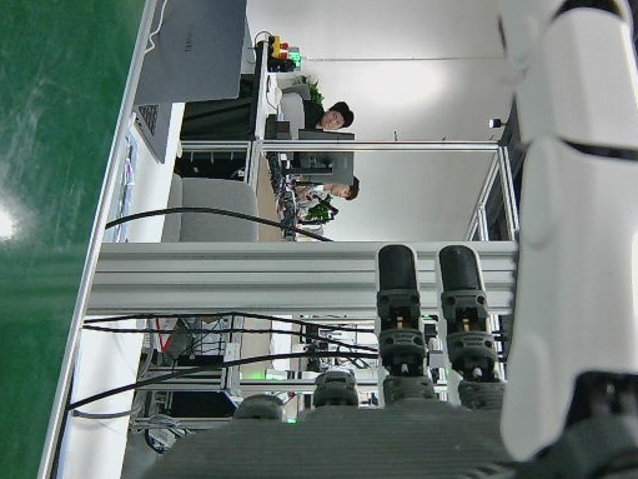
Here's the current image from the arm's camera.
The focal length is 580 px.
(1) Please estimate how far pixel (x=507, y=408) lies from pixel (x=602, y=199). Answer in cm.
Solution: 3.4 cm
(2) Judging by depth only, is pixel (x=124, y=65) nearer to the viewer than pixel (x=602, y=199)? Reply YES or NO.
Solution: NO
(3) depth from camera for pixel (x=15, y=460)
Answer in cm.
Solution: 28.8 cm
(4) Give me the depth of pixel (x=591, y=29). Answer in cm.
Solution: 8.6 cm
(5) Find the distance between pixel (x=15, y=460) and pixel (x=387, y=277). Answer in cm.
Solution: 20.4 cm
